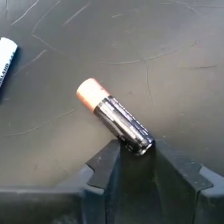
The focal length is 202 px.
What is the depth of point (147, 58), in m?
0.115
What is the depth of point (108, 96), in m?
0.110
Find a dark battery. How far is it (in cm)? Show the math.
Position in the image: (116, 118)
Edge pixels: (81, 83), (147, 149)
Apparent size = √((147 − 81)² + (149 − 83)²) = 93 px
Actual size ≈ 5.1 cm
Distance = focal length × actual size / apparent size = 202 × 5.1 / 93 = 11.1 cm
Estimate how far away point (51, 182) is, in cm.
11.2
